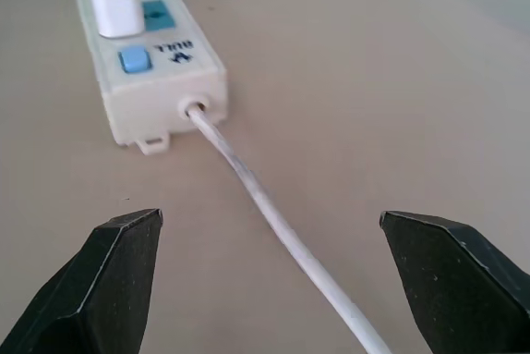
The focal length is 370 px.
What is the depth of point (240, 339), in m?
0.121
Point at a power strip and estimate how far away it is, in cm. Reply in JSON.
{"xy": [158, 71], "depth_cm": 17.6}
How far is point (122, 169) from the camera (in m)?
0.185
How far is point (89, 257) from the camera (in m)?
0.067
